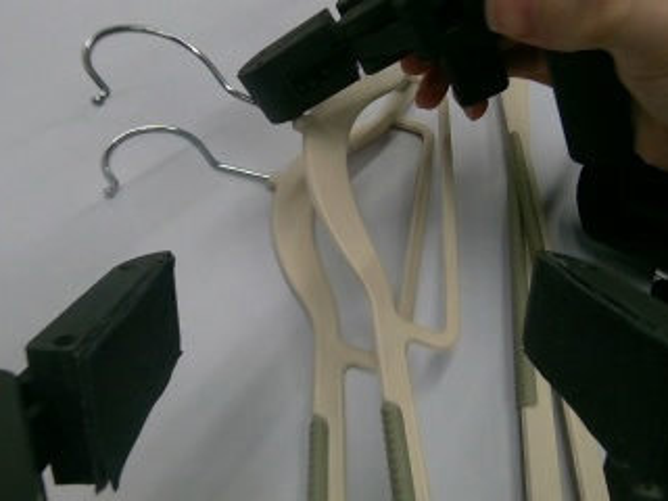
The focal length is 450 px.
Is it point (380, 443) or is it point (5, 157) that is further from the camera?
point (5, 157)

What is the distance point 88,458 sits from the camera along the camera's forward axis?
0.06 meters

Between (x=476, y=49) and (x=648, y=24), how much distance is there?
0.05 m

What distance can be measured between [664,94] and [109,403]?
0.18m

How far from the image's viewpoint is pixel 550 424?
6.59 inches

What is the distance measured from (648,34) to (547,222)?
4.60 inches

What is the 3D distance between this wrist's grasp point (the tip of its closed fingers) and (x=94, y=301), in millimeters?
59

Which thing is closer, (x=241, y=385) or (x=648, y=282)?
(x=241, y=385)

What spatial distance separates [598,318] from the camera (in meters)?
0.08

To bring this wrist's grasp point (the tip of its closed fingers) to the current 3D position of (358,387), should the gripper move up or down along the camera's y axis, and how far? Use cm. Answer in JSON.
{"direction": "down", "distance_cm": 4.2}

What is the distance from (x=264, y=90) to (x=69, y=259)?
0.10 metres

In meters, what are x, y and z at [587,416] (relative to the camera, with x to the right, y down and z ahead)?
(0.045, 0.030, 0.083)

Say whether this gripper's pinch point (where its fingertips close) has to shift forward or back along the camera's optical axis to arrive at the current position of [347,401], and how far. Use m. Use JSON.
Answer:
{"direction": "forward", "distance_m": 0.046}

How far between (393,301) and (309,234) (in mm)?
46

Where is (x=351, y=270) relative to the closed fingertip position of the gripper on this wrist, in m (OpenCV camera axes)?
(0.005, 0.001, 0.080)

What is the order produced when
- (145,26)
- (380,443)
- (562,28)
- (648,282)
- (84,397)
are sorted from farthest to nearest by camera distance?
(145,26) → (648,282) → (380,443) → (562,28) → (84,397)

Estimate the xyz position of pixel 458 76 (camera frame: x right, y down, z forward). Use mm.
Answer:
(43, -61, 160)

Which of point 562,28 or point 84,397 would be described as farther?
point 562,28

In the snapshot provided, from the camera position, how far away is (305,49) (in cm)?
15.6

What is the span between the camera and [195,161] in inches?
8.39

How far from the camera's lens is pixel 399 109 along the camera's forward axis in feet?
0.88

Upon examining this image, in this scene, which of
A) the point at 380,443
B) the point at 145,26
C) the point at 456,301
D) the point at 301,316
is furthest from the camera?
the point at 145,26

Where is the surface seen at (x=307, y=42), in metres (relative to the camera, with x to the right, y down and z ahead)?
(-0.009, -0.071, 0.155)

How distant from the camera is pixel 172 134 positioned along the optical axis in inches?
8.69

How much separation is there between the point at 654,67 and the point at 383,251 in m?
0.11

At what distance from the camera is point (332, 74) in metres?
0.16

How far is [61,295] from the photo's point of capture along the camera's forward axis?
158 mm
